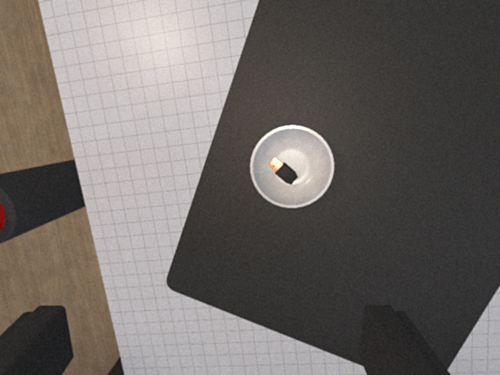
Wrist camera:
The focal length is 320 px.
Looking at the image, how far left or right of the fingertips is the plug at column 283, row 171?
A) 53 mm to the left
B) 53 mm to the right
B
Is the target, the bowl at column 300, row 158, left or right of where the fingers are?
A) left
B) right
B
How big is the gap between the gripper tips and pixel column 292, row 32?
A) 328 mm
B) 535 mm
A
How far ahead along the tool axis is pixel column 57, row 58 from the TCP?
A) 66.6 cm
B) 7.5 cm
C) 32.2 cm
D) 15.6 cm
C
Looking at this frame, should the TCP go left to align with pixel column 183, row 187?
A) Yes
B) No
A
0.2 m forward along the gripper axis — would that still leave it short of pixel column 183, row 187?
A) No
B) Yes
B
